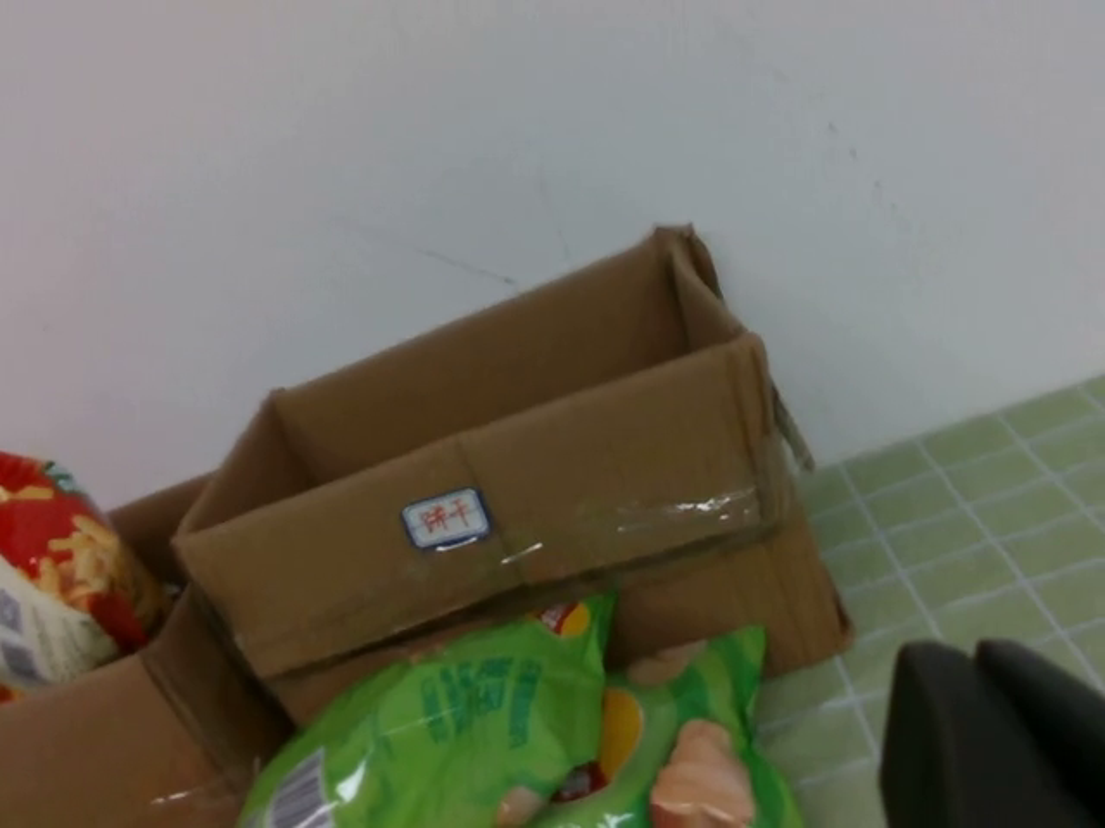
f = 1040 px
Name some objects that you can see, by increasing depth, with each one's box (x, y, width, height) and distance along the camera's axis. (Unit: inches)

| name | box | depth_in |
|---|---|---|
| green snack bag | [238, 597, 375, 231] | 16.4 |
| green snack bag | [532, 628, 271, 200] | 16.9 |
| cardboard box | [176, 228, 630, 465] | 17.7 |
| cardboard box | [0, 481, 290, 347] | 19.9 |
| red snack bag | [0, 452, 167, 252] | 20.0 |

